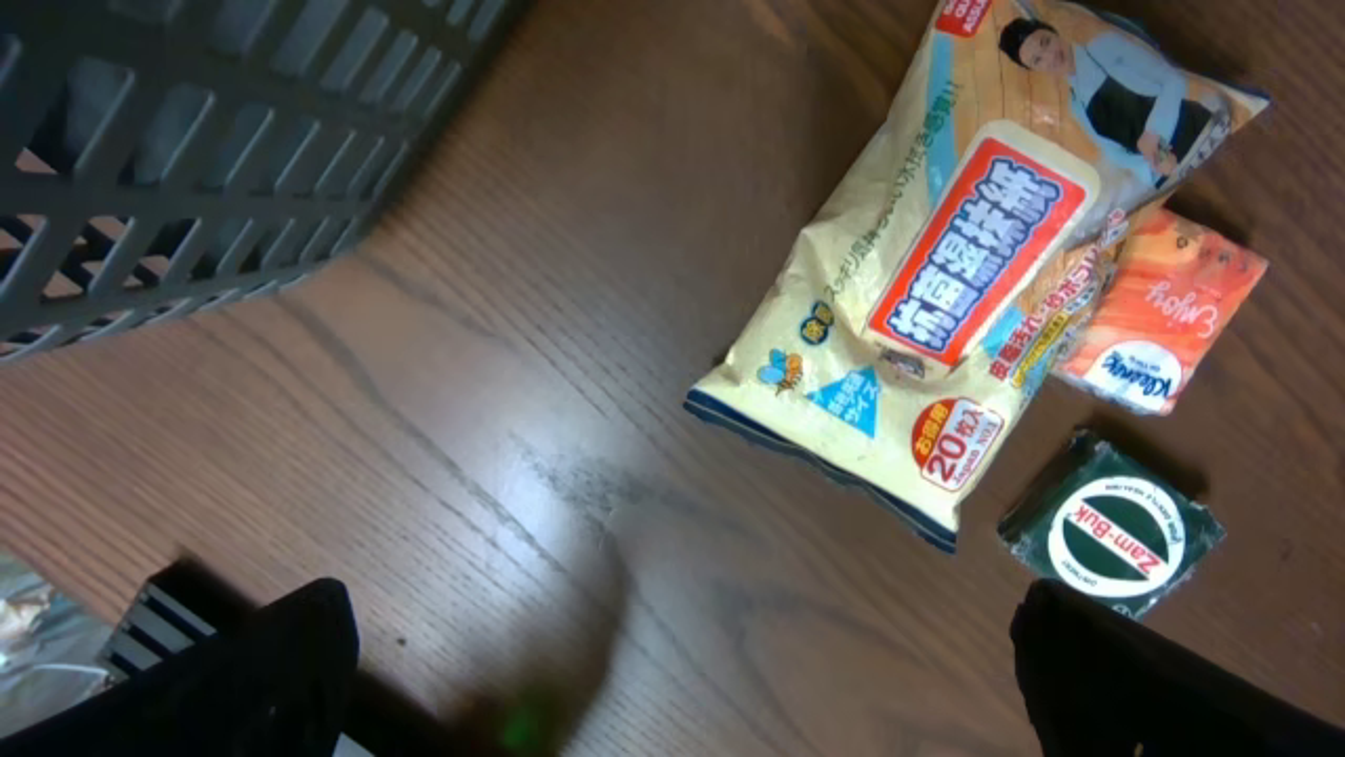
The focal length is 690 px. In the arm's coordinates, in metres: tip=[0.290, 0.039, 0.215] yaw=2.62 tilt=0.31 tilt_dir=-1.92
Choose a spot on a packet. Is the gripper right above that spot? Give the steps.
Packet: pixel (1188, 274)
Going straight down, the gripper lands at: (699, 391)
Gap right in the picture ≈ 0.191 m
Gap up in the picture ≈ 0.052 m
Picture right, in the arm's axes = (cos(yaw), sin(yaw)) = (cos(2.62), sin(2.62)) = (-0.867, 0.498)
Picture up, in the arm's axes = (-sin(yaw), cos(yaw)) = (-0.498, -0.867)
Move = gap right × picture right + gap up × picture up = 0.191 × (-0.867, 0.498) + 0.052 × (-0.498, -0.867) = (-0.191, 0.050) m
Target = tip + move = (0.290, 0.039) + (-0.191, 0.050) = (0.099, 0.089) m
Distance to move = √((-0.191)² + 0.050²) = 0.197 m
Lined up (within 0.02 m)? 0.197 ≥ 0.02, so no
